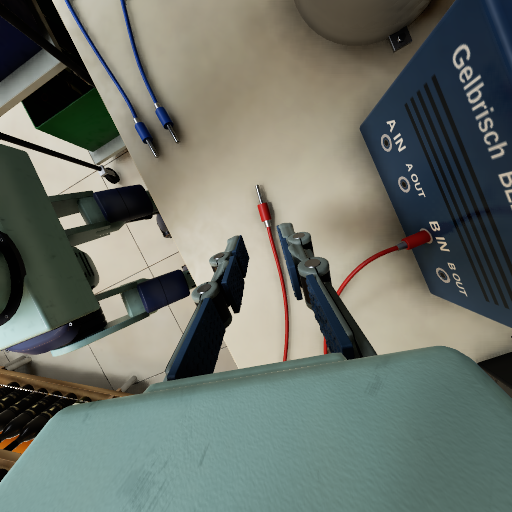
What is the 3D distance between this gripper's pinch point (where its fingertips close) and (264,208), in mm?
165

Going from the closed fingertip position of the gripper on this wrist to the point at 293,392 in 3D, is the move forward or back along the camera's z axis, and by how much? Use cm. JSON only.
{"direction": "back", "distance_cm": 13.0}

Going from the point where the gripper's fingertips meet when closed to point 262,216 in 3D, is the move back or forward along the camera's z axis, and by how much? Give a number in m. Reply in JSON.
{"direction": "forward", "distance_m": 0.152}

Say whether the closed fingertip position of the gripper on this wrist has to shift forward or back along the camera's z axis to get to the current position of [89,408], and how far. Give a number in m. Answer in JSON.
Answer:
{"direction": "back", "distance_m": 0.120}

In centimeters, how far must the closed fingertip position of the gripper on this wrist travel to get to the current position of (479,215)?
19.2

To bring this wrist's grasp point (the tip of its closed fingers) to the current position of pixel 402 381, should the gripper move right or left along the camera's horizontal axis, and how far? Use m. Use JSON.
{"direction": "right", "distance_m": 0.020}

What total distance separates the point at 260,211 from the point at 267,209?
11 mm

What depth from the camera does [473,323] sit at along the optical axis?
0.320 meters

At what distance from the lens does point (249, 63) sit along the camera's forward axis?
31.2cm

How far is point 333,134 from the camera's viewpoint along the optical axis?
31.1 cm

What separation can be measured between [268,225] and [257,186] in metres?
0.061

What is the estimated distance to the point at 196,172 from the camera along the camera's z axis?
34.1 centimetres

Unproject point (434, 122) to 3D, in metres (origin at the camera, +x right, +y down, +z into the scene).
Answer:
(0.156, -0.116, 0.186)

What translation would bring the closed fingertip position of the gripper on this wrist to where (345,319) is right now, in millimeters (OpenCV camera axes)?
(26, 25, -96)

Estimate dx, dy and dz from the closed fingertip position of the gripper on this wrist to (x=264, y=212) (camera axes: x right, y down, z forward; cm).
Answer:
(0.8, -6.3, 15.0)

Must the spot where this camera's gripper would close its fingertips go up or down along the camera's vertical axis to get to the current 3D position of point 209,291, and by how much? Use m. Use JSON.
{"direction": "down", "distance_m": 0.022}

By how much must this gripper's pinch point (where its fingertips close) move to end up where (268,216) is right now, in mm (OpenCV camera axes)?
(14, -57, 151)

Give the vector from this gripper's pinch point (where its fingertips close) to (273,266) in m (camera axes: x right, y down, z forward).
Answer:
(0.023, 0.020, 0.175)

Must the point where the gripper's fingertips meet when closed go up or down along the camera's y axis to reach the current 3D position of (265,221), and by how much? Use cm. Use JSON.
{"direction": "up", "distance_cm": 5.0}
